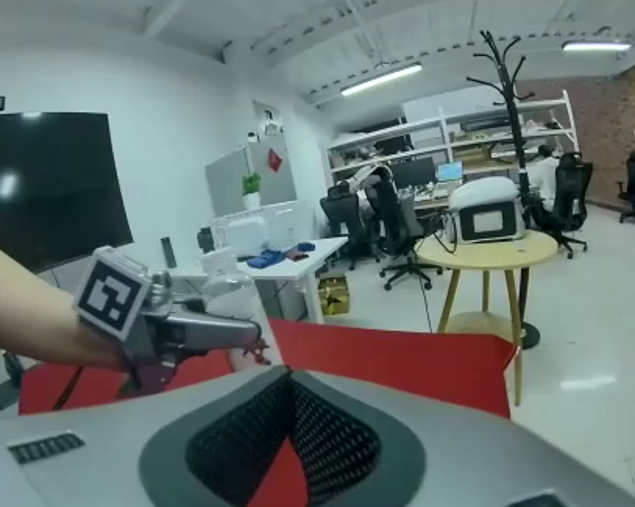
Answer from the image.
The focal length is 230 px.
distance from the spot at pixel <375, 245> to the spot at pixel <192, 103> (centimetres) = 280.2
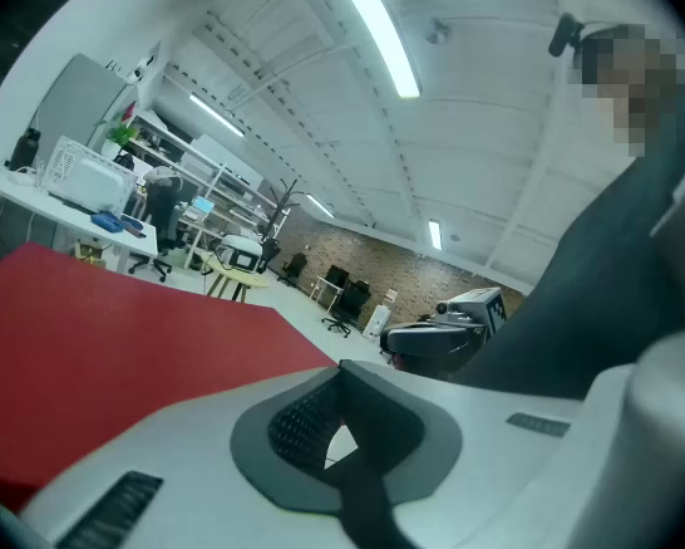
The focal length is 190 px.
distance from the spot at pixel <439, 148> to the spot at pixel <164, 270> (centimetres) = 390.7
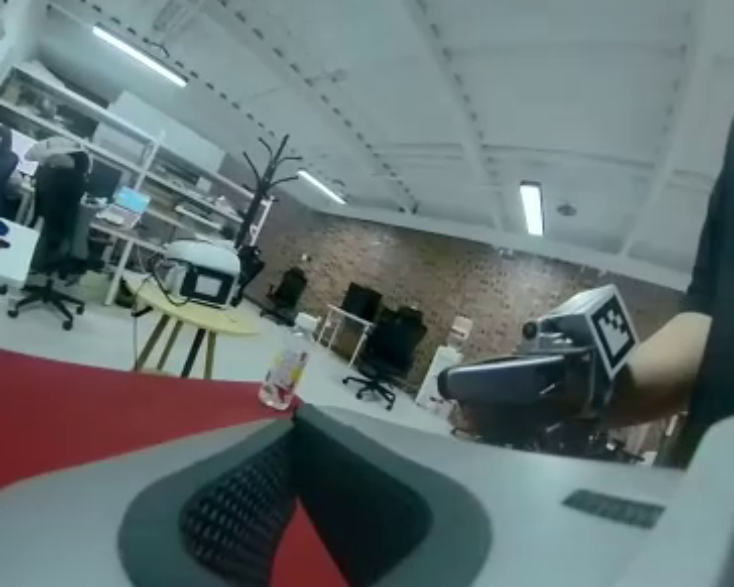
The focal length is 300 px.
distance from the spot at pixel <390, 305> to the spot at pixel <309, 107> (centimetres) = 319.6
